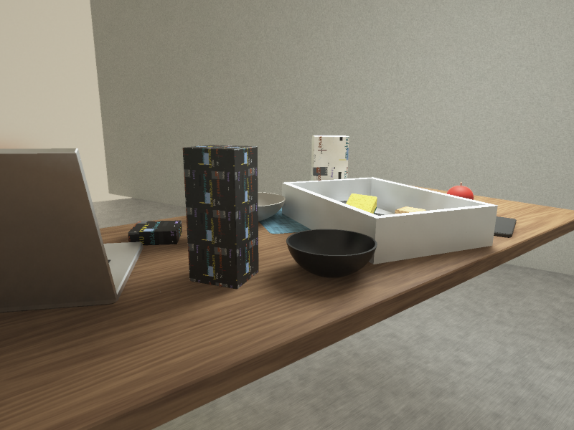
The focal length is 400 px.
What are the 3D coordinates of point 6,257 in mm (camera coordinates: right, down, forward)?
(-293, 45, 414)

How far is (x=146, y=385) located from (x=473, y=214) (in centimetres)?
58.3

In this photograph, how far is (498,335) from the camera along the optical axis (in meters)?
1.89

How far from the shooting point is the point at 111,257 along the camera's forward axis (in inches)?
24.11

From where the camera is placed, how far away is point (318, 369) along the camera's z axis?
5.301 ft

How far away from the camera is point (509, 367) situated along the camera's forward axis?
5.380 ft

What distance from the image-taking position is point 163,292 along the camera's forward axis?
1.707 feet

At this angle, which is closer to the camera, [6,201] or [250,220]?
[6,201]

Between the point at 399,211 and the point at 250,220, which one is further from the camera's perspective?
the point at 399,211

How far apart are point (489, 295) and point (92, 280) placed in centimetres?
236.7

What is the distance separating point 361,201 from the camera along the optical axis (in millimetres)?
844

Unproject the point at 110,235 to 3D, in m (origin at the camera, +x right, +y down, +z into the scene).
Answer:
(-0.343, 0.040, 0.771)

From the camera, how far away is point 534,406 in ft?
4.64

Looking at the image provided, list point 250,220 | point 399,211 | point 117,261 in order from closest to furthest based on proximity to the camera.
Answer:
point 250,220, point 117,261, point 399,211

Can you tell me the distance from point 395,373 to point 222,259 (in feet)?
4.33

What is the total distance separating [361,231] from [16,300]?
1.571 feet

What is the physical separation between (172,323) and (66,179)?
0.19 metres

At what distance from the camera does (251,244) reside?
558mm

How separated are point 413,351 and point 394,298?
139.2 cm

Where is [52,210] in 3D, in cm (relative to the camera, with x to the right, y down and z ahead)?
(-22.9, -0.5, 38.8)

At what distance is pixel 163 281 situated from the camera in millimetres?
555

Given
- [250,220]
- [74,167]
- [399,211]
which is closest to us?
[74,167]
